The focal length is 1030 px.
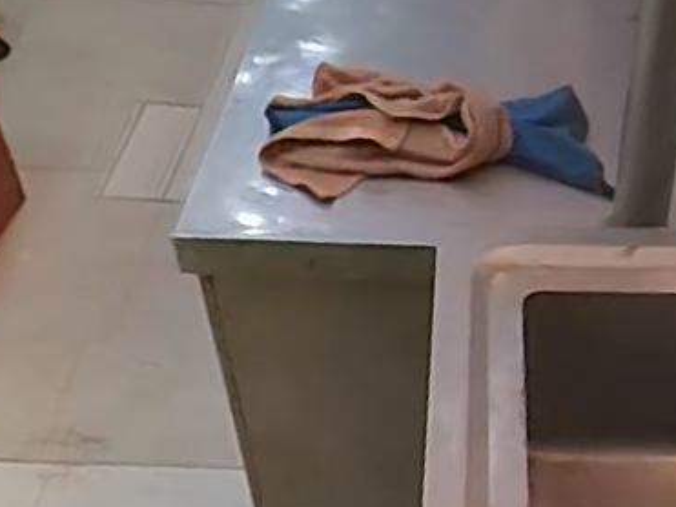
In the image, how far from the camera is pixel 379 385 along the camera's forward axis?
1.009 m

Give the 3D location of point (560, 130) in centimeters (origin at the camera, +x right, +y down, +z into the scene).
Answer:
(22.3, -12.4, 103.2)

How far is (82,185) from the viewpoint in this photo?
92.68 inches

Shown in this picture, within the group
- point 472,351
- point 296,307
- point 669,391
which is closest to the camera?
point 472,351

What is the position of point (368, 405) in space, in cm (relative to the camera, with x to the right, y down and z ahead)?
(3.1, 15.1, 102.7)

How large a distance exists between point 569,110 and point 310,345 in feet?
1.169

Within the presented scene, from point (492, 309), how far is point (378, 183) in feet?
0.809

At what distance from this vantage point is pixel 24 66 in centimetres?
268.9

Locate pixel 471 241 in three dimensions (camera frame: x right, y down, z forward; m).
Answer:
(0.107, -0.010, 0.826)

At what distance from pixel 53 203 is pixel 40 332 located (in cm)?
35.3

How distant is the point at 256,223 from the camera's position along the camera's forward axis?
967 mm

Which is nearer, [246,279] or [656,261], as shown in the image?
[656,261]

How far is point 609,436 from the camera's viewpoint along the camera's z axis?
89.0 centimetres

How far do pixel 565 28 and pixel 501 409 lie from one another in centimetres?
153.3

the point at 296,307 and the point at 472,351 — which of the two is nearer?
the point at 472,351

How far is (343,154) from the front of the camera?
100.0 cm

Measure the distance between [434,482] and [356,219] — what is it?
13.97 inches

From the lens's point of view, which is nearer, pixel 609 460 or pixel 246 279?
pixel 609 460

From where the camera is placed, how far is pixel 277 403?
3.527 feet

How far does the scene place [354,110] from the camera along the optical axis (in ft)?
3.401

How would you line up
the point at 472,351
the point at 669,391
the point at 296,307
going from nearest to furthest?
1. the point at 472,351
2. the point at 669,391
3. the point at 296,307

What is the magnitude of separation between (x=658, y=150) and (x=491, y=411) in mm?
295

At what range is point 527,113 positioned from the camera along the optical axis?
3.404 feet
